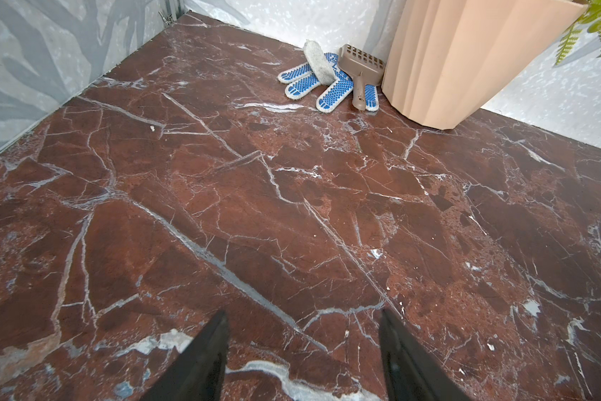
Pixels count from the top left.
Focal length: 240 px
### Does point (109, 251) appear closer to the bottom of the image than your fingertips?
no

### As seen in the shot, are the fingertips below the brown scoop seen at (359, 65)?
yes

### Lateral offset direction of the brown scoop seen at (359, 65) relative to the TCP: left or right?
right

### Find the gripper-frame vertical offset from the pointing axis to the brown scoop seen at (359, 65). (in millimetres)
up: 78

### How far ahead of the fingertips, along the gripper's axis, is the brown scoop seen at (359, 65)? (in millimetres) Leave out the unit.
394

